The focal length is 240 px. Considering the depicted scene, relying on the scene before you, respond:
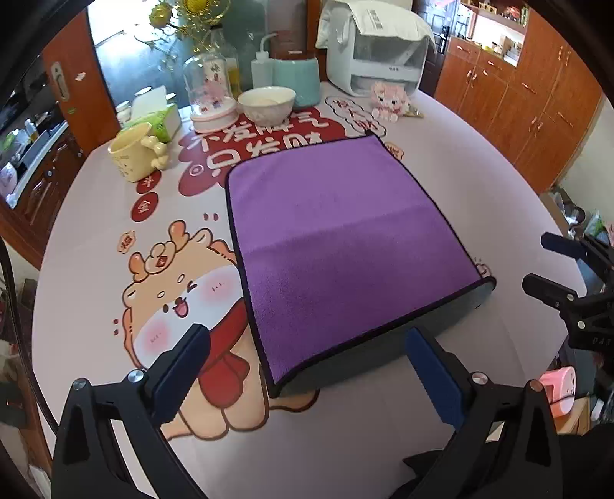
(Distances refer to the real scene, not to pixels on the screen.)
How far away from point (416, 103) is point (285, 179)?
0.543 m

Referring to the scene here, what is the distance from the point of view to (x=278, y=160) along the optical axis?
347mm

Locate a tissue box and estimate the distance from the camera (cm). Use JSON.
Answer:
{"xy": [155, 117], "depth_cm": 35.4}

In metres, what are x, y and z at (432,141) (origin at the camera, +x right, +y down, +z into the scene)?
(0.280, -0.262, 0.418)

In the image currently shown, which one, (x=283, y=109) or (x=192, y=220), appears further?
(x=283, y=109)

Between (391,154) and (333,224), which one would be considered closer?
(333,224)

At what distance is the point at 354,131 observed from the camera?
0.410 meters

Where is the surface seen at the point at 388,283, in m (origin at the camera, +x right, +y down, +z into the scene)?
(0.091, 0.026, 0.249)

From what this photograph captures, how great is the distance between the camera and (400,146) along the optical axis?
0.393m

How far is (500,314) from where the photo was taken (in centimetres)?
23.0

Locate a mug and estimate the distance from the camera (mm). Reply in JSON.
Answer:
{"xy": [132, 157], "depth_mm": 293}

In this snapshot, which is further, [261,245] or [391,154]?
[391,154]

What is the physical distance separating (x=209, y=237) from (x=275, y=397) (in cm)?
20.2

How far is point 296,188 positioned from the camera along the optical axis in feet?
1.037

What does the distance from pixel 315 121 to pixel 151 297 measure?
0.436 meters

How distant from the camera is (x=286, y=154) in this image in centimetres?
35.5

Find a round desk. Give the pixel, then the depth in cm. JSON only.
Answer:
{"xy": [480, 184], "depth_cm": 35.5}

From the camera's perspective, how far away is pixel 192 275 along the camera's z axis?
0.253m

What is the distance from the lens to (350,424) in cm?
18.0

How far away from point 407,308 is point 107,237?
440 millimetres

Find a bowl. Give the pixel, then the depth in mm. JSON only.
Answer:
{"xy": [267, 106], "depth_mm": 349}
